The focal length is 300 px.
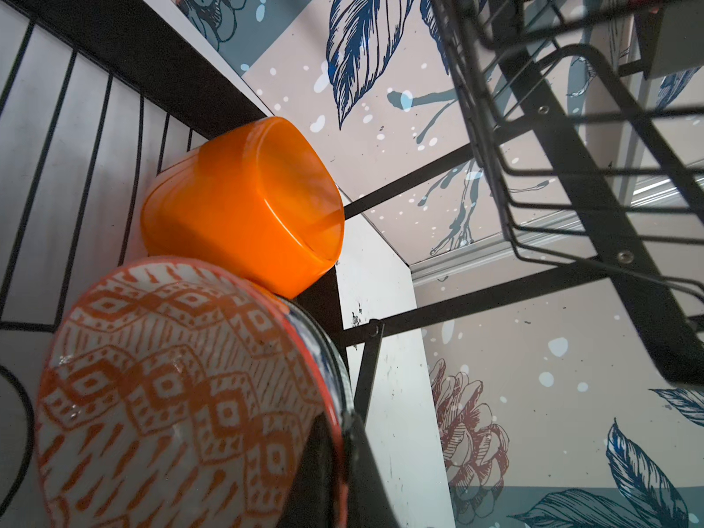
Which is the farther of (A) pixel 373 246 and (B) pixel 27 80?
(A) pixel 373 246

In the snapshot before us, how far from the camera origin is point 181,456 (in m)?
0.13

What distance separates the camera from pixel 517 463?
0.54 meters

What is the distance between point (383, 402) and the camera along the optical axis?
405 mm

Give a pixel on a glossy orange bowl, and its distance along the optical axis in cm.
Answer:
(245, 201), 14.6 cm

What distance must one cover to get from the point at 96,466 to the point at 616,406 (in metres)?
0.67

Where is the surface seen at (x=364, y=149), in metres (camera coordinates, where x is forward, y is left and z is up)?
(0.491, -0.020, 0.178)

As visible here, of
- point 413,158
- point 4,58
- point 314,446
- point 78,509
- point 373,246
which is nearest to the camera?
point 314,446

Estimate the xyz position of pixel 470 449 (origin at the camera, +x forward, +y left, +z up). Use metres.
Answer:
(0.586, -0.225, -0.332)

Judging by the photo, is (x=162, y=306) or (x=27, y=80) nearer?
(x=162, y=306)

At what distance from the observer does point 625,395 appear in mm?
501

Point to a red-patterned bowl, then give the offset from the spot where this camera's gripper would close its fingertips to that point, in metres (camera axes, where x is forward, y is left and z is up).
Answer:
(181, 394), offset (0.039, 0.073, -0.007)

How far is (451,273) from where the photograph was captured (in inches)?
29.46

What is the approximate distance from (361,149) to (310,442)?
469 millimetres

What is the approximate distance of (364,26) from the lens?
354 mm

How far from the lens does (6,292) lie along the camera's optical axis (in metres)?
0.12

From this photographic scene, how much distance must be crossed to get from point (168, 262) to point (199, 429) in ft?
0.27

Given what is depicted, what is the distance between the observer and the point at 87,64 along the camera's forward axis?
0.547ft

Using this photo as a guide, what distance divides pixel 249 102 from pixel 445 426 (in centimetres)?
64.8
